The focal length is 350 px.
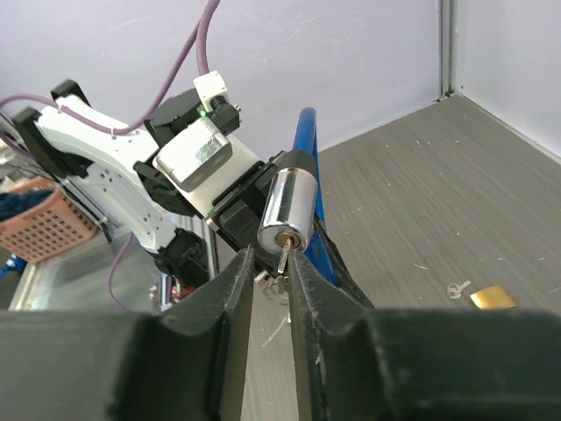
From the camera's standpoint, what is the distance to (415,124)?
2.828ft

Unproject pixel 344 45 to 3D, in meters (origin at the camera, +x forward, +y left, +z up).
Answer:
(0.813, -0.164, 0.402)

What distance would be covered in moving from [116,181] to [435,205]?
58.9 cm

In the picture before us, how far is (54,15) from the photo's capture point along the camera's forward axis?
66.3 cm

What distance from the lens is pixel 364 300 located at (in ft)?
0.803

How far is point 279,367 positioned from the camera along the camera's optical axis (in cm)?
57.1

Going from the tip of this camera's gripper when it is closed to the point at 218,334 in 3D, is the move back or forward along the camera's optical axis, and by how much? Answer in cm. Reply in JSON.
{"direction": "back", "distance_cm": 9.0}

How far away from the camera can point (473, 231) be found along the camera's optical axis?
0.614m

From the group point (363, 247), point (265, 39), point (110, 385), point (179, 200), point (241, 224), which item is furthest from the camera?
point (265, 39)

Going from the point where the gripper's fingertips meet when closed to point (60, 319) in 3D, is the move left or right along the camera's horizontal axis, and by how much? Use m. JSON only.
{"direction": "left", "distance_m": 0.019}

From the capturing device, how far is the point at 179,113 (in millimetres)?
275

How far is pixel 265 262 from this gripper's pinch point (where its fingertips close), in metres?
0.103

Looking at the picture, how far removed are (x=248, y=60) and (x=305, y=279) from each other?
30.90 inches

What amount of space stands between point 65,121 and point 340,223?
52.2cm

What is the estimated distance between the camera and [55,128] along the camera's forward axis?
0.421 meters

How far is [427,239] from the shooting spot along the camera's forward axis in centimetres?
63.5

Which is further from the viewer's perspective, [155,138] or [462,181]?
[462,181]

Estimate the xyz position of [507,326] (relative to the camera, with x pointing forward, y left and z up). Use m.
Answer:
(0.033, -0.023, -0.011)

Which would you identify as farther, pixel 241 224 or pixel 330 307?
pixel 241 224

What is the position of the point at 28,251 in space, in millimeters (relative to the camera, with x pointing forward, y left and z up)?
(973, 707, -105)

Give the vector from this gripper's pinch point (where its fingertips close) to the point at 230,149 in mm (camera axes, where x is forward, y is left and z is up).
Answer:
(70, 26, 59)

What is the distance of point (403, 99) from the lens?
94.2 cm

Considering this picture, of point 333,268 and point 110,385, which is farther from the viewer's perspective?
point 333,268

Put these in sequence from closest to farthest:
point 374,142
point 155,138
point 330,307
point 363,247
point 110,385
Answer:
point 110,385
point 330,307
point 155,138
point 363,247
point 374,142

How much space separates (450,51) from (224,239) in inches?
34.06

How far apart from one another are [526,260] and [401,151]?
0.363m

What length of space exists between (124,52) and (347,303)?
2.674 ft
